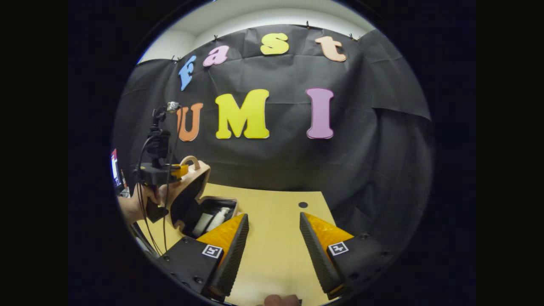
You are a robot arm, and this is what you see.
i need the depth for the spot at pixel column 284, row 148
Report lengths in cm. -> 81.0 centimeters
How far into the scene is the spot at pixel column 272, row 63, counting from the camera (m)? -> 0.631 meters
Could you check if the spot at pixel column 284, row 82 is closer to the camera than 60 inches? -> yes
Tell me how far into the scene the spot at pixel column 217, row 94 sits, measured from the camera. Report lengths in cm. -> 75.0 centimeters
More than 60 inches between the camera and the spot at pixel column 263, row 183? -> no
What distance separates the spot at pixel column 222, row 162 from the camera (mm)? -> 909 millimeters
